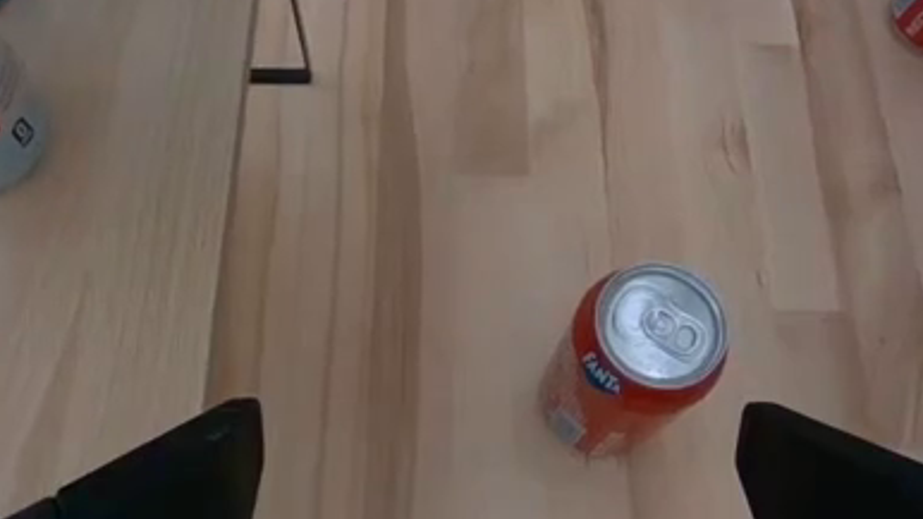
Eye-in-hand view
[request] How far do I shift left or right to line up with the orange-red can located at (639, 357)? Reply in plain English.
[reply] For the orange-red can located at (639, 357): 7.0cm right.
[request] Looking down the gripper's axis, how far ahead of the tips is the orange-red can located at (639, 357)? Reply in plain English.
[reply] The orange-red can located at (639, 357) is 18.9cm ahead.
